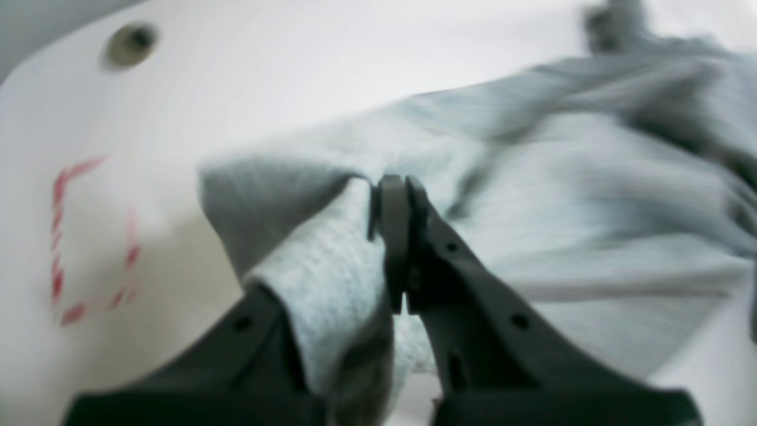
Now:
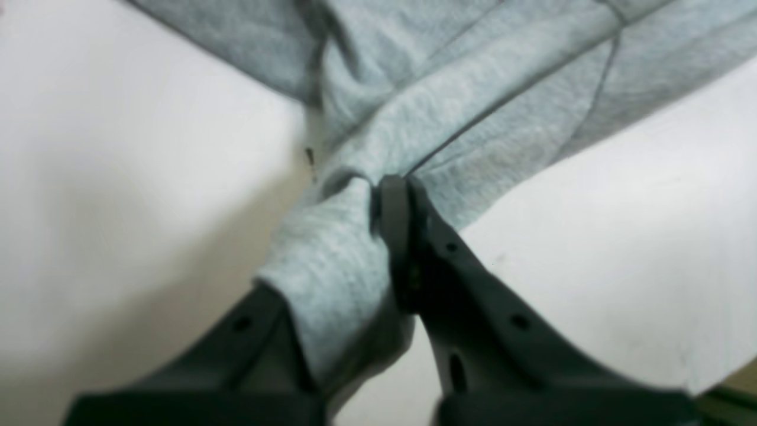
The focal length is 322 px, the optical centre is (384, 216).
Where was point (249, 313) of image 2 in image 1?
on the gripper
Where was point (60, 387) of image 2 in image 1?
out of view
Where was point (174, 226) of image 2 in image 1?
out of view
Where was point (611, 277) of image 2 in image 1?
out of view
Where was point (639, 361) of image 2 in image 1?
out of view
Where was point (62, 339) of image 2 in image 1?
out of view
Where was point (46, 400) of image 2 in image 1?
out of view
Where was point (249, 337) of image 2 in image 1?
on the gripper
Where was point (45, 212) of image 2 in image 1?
out of view
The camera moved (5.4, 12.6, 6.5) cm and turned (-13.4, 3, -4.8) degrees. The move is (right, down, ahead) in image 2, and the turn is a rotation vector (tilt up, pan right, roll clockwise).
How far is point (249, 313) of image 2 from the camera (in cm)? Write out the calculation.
In image 1: it moves with the camera, so can't triangulate
Depth by eye: about 6.9 cm
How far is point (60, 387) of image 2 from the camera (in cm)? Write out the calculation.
In image 1: out of view, so can't triangulate
Depth by eye: about 19.0 cm
